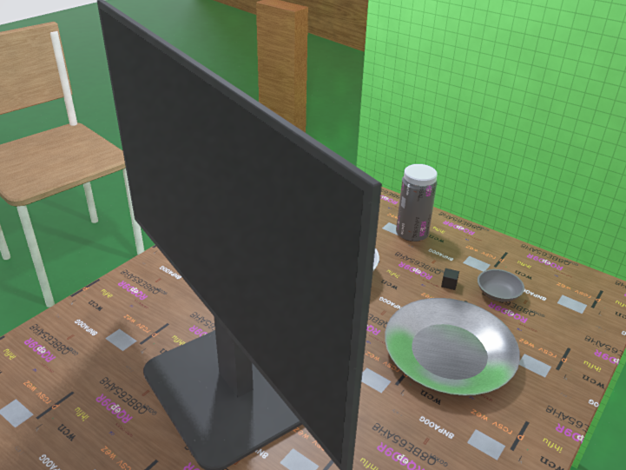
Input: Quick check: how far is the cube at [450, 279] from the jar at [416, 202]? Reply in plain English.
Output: Best guess: 159 millimeters.
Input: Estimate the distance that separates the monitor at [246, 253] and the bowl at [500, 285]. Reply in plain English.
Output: Around 598 millimeters.
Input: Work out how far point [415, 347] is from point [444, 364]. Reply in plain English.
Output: Roughly 52 millimeters.
